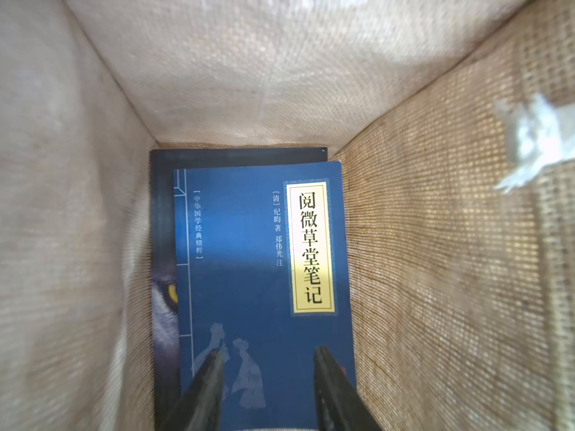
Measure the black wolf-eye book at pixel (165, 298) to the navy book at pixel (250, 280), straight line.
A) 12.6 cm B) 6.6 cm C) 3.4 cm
B
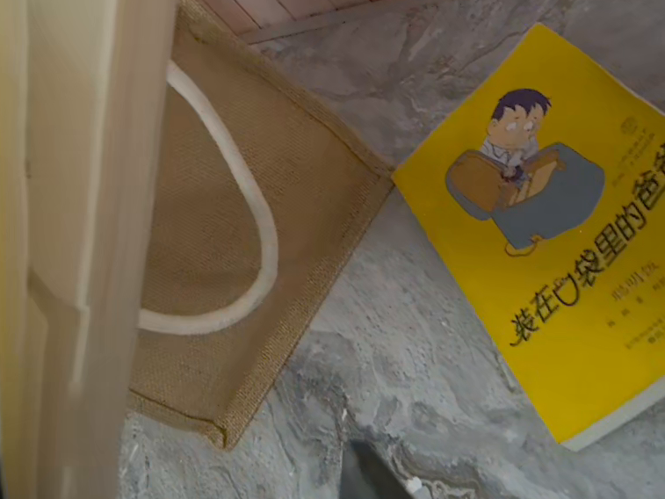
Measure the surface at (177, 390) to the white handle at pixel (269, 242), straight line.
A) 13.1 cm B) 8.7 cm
A
